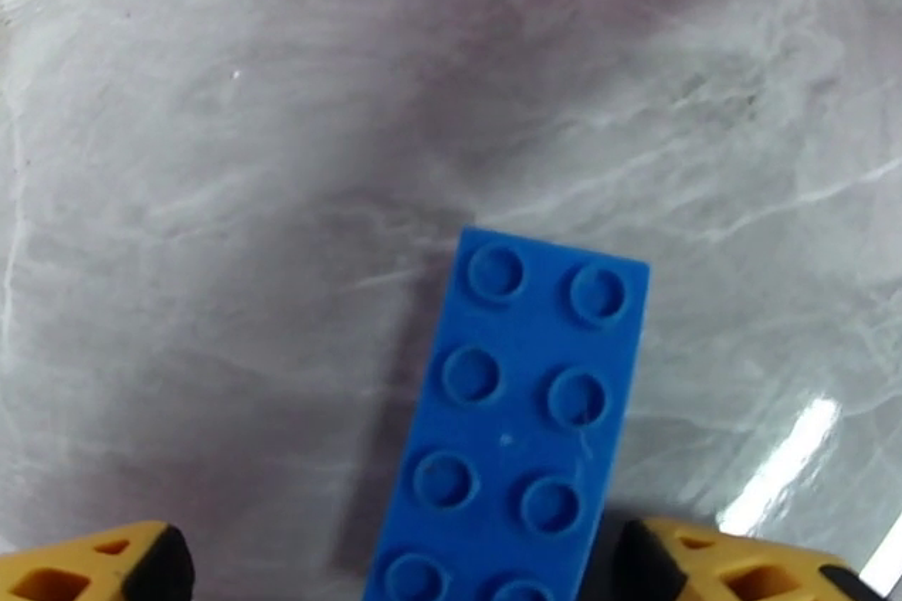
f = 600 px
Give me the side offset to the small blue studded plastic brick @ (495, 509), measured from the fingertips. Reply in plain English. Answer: Best guess: 1.0 centimeters right.
